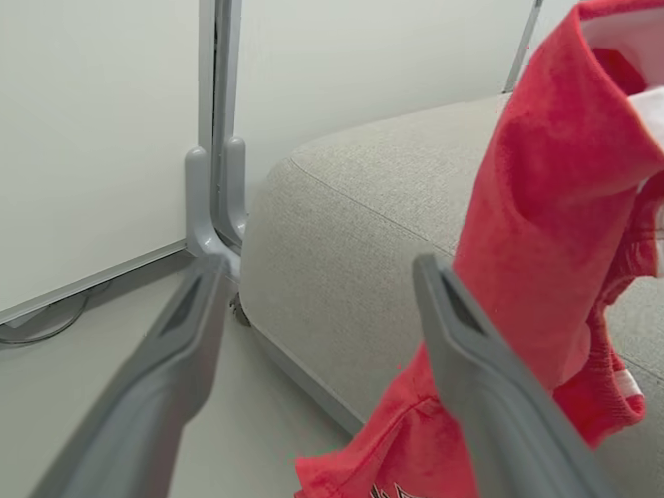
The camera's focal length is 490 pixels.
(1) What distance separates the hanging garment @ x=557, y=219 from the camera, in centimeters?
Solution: About 14.8cm from the camera.
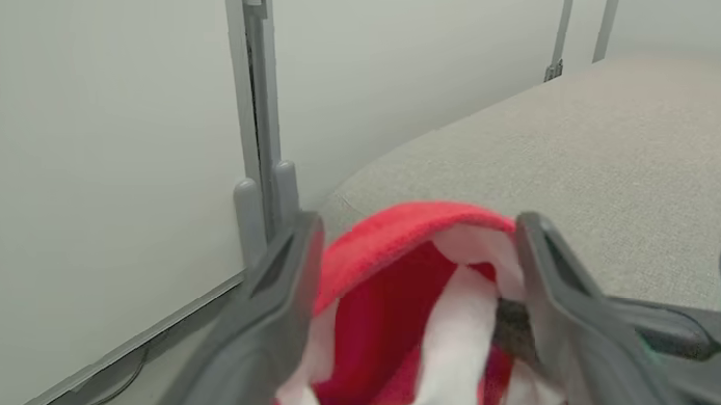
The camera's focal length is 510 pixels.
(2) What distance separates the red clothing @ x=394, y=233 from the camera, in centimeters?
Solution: About 10.7cm from the camera.
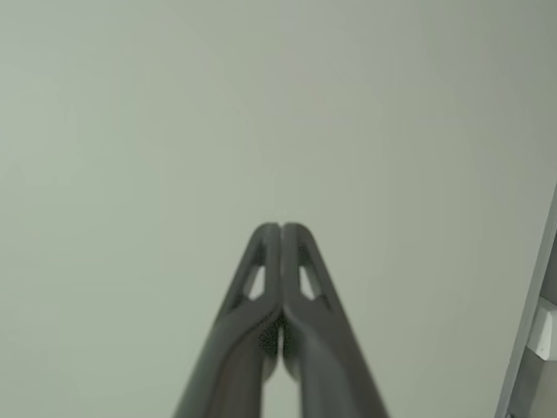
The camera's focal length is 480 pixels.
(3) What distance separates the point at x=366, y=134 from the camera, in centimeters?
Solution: About 66.8cm from the camera.
